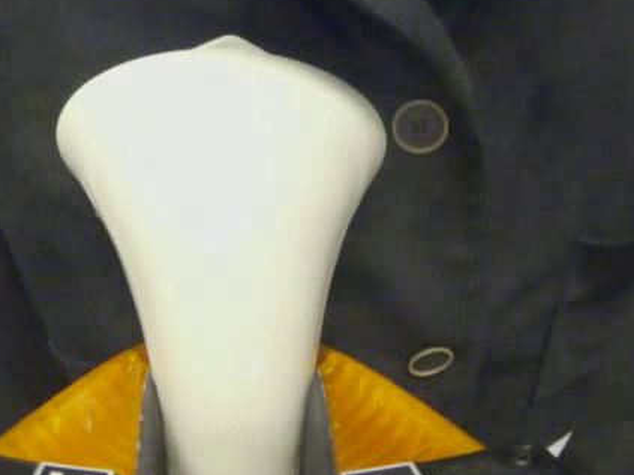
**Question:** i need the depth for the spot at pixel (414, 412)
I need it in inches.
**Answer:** 4.2

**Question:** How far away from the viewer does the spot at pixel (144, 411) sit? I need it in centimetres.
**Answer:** 10.1

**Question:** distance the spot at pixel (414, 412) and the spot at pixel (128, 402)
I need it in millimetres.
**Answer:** 67

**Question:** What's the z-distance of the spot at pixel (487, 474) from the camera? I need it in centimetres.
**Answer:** 7.4

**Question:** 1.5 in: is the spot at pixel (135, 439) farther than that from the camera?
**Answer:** yep

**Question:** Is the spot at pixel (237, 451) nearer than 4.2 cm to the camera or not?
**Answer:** nope

